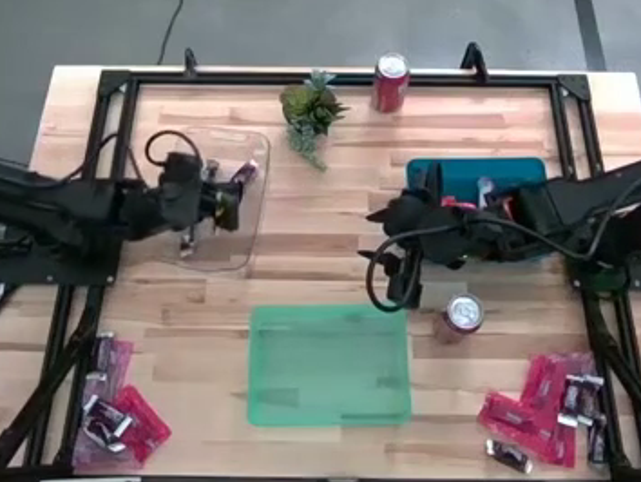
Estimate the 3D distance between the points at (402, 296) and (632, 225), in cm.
40.1
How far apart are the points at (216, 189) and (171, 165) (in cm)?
8.0
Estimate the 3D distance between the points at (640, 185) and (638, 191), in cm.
0.7
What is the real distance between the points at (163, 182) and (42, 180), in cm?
21.9
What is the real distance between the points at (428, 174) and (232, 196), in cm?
30.4
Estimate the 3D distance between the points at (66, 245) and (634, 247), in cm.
87.6
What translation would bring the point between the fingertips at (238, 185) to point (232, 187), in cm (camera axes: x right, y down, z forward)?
-0.6, 0.3, -2.1
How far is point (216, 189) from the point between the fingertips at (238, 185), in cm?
7.7
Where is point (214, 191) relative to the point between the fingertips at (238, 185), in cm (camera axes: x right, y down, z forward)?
-2.5, 0.7, -7.7
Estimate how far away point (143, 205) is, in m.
0.788
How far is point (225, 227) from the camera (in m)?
0.881
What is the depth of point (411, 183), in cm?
76.2
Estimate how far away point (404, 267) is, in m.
0.739
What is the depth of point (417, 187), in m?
0.754
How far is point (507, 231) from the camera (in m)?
0.641
